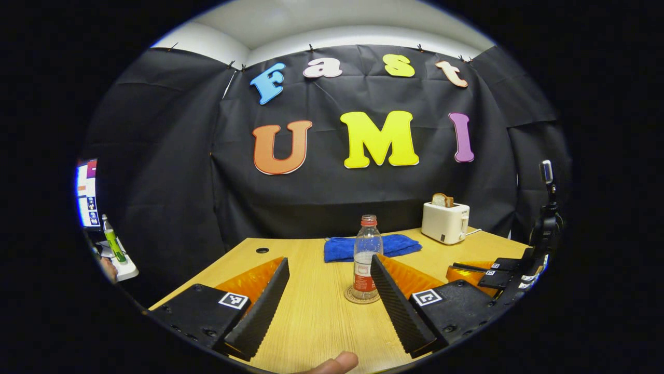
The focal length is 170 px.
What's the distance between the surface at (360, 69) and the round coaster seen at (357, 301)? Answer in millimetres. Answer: Around 1065 millimeters
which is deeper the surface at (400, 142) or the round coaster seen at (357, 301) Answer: The surface at (400, 142)
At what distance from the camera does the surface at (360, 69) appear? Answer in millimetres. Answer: Around 649 millimeters
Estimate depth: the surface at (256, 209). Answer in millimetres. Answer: Around 685 millimeters
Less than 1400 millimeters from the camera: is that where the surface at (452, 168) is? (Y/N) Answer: Y
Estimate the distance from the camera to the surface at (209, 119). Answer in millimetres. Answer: Around 597 millimeters
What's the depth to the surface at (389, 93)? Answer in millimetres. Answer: Around 642 millimeters
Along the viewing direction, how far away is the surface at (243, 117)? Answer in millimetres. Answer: Around 679 millimeters
